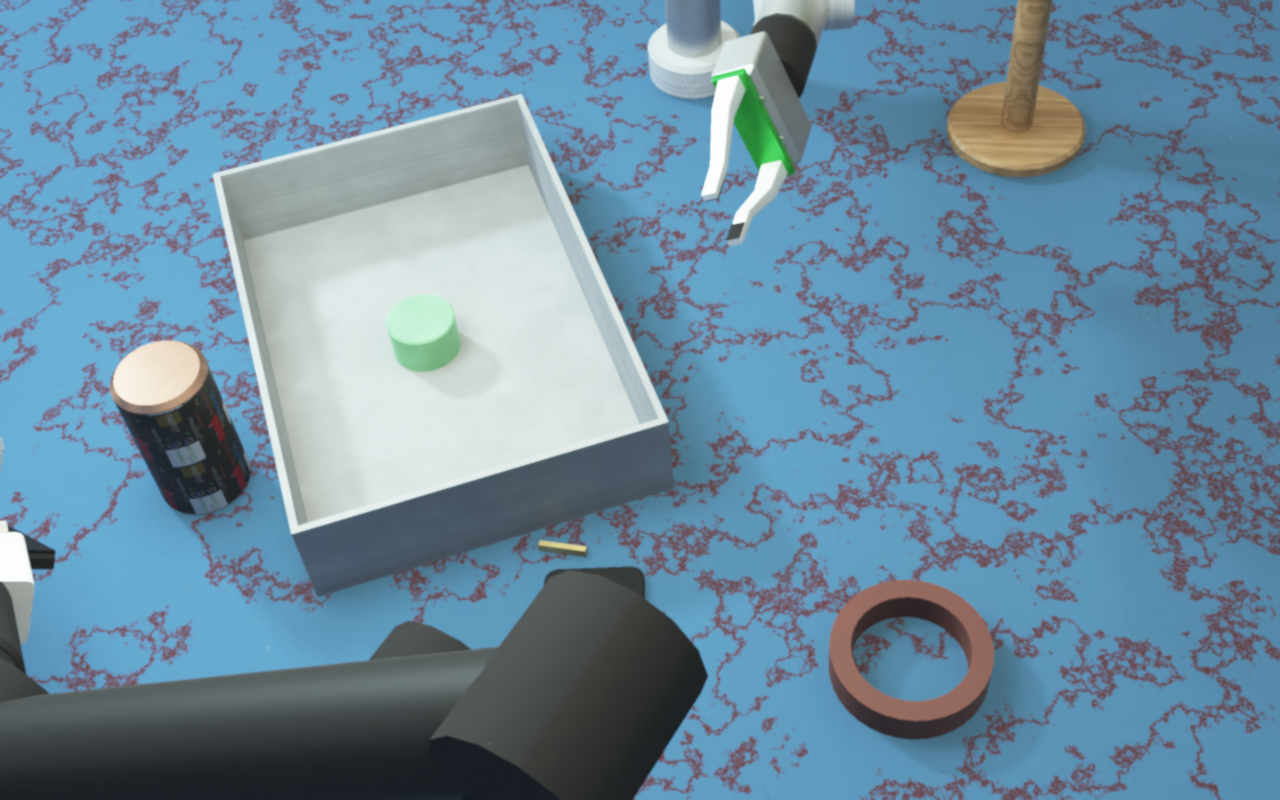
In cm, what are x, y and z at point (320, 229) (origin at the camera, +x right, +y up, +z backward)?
(-27.0, 14.4, -129.0)

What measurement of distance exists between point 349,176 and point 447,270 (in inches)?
4.72

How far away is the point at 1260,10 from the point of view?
1.400 meters

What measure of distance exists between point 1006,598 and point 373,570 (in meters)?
0.428

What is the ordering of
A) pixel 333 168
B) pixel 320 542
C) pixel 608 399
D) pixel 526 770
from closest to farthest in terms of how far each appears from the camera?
pixel 526 770
pixel 320 542
pixel 608 399
pixel 333 168

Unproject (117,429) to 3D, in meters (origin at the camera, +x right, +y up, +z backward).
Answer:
(-0.398, -0.022, -1.164)

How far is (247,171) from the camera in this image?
4.059 feet

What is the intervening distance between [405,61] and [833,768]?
811mm

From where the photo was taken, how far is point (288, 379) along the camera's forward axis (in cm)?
118.1

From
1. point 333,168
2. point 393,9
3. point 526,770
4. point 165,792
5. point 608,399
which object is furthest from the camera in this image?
point 393,9

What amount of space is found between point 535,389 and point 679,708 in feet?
1.872

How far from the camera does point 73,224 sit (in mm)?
1319

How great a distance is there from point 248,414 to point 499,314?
0.683 ft

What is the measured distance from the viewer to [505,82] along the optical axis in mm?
1406

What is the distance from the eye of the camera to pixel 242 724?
0.647m

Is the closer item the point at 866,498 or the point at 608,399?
the point at 866,498

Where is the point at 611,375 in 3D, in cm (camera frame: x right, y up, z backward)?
(-2.2, 1.9, -116.1)

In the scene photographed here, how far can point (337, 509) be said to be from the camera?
3.596 feet

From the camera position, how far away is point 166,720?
66.7 centimetres

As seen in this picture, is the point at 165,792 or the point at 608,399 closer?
the point at 165,792

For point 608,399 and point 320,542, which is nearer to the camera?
point 320,542

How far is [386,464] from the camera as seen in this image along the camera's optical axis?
112.0 centimetres

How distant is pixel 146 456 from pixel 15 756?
38.7cm
